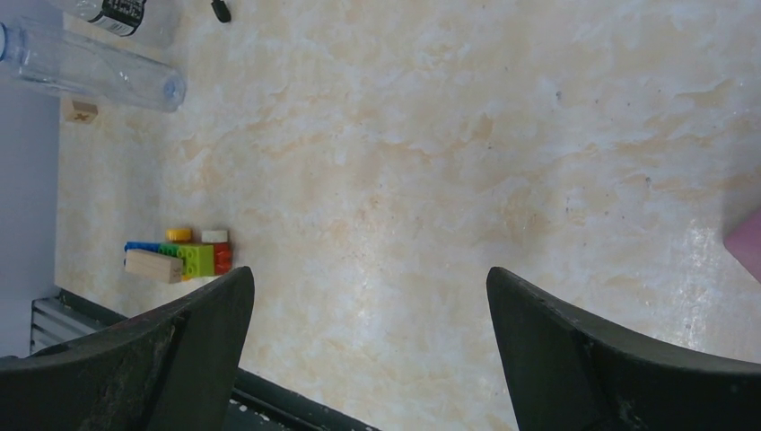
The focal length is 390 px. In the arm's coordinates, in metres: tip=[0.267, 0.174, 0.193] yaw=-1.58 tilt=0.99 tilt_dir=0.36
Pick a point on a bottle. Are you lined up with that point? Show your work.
Bottle: at (54, 58)
Going straight down, the gripper lands at: (481, 249)
Gap right in the image ≈ -0.360 m
Gap up in the image ≈ 0.173 m
Image right, in the arm's axes = (cos(yaw), sin(yaw)) = (cos(-1.58), sin(-1.58)) = (-0.009, -1.000)
Image up, in the arm's axes = (-sin(yaw), cos(yaw)) = (1.000, -0.009)
Move = gap right × image right + gap up × image up = -0.360 × (-0.009, -1.000) + 0.173 × (1.000, -0.009) = (0.176, 0.358) m
Target = tip + move = (0.267, 0.174) + (0.176, 0.358) = (0.443, 0.532) m
Distance to move = √(0.176² + 0.358²) = 0.399 m
Lined up (within 0.02 m)? 0.399 ≥ 0.02, so no
